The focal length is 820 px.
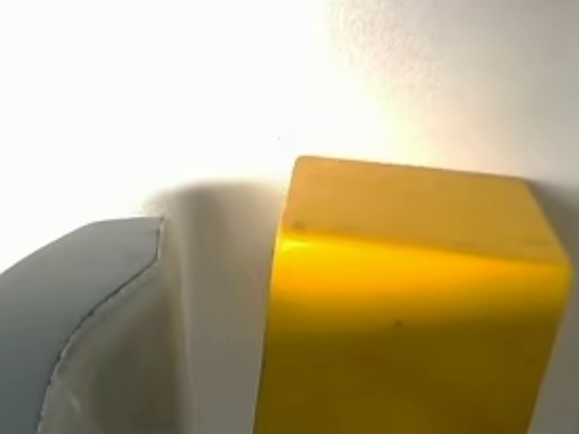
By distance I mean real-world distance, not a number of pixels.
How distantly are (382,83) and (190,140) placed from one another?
0.036 metres

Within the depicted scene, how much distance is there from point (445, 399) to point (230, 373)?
0.064 m

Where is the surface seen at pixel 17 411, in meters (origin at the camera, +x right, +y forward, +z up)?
(-0.027, 0.079, -0.020)

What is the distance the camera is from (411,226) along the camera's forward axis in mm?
121

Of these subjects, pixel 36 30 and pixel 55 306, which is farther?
pixel 36 30

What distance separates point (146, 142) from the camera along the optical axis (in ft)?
0.509

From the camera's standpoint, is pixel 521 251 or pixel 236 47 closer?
pixel 521 251

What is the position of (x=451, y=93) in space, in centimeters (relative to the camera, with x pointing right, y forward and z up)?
(2.7, 14.8, 2.1)

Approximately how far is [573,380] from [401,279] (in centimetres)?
6.7

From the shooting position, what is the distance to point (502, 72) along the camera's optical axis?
0.146 metres

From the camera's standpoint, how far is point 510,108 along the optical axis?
148mm

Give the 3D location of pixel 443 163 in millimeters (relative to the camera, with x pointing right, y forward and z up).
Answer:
(27, 152, 9)

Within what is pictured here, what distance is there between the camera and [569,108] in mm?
148

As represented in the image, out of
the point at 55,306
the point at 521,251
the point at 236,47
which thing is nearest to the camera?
the point at 55,306

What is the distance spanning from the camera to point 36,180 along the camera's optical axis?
0.523 ft

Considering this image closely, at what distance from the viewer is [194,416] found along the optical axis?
17.6 centimetres

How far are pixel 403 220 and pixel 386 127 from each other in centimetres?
3.3

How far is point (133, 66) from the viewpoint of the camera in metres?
0.150

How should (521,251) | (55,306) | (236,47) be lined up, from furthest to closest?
(236,47) → (521,251) → (55,306)

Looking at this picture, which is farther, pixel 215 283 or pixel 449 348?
pixel 215 283

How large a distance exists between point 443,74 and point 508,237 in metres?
0.038

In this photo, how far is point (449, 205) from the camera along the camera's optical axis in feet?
0.430

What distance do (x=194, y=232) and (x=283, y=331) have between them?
49 mm
